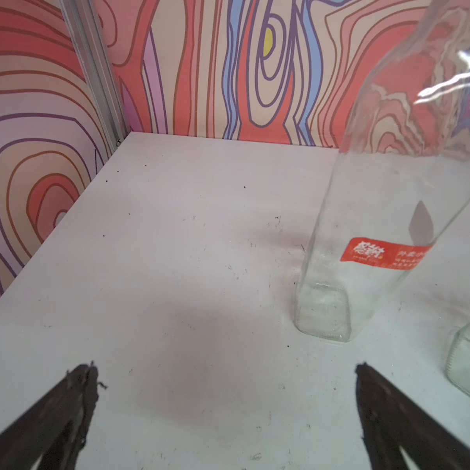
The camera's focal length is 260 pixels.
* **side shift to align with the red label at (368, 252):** 81 millimeters right
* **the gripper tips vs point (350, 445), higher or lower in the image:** higher
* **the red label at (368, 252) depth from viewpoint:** 144 millimeters
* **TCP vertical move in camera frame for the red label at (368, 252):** up
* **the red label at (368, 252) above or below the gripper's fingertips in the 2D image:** above
